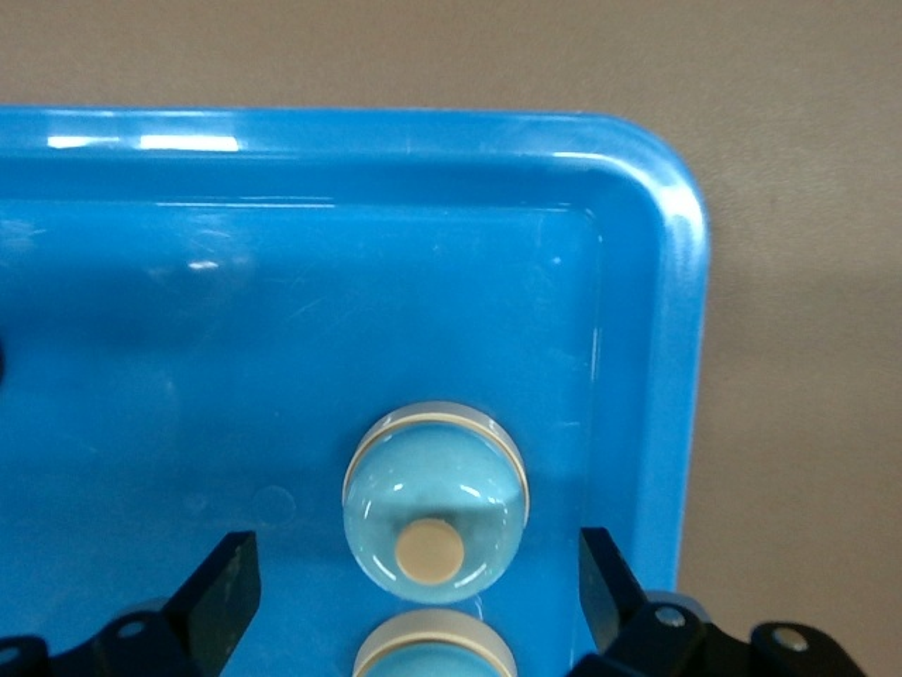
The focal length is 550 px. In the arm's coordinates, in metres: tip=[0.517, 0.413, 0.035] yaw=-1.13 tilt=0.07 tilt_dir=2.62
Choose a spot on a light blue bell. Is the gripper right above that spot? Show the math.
Light blue bell: pixel (439, 497)
Spot straight below the gripper: (418, 539)
Offset right in the image ~ 0.007 m
Offset up in the image ~ 0.014 m
Image right, in the arm's axes = (cos(yaw), sin(yaw)) = (cos(-1.13), sin(-1.13)) = (0.427, -0.904)
Image up, in the arm's axes = (-sin(yaw), cos(yaw)) = (0.904, 0.427)
Move = offset right * image right + offset up * image up = 0.007 * (0.427, -0.904) + 0.014 * (0.904, 0.427) = (0.016, 0.000) m
Goal = tip + move = (0.517, 0.413) + (0.016, 0.000) = (0.533, 0.413) m
Distance to move = sqrt(0.016**2 + 0.000**2) = 0.016 m
Lined up (within 0.02 m)? 0.016 < 0.02, so yes
